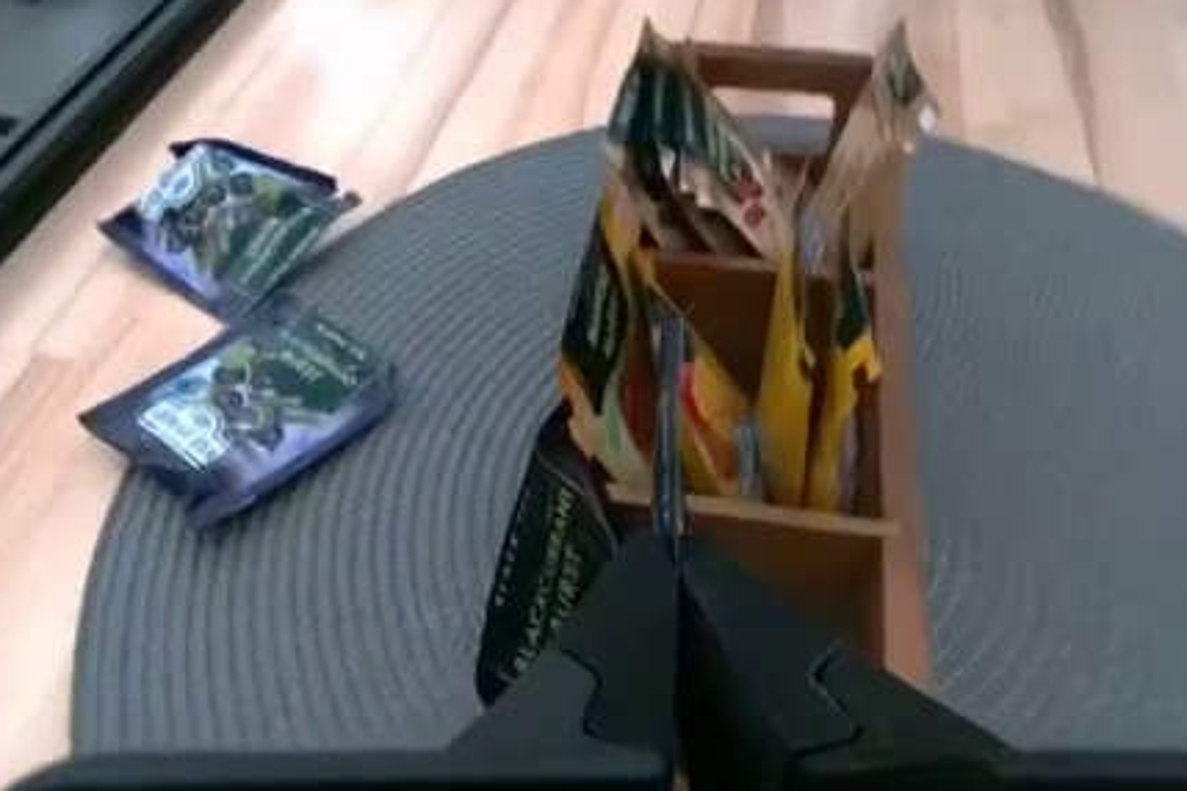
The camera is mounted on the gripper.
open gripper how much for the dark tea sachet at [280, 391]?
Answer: 7.2 cm.
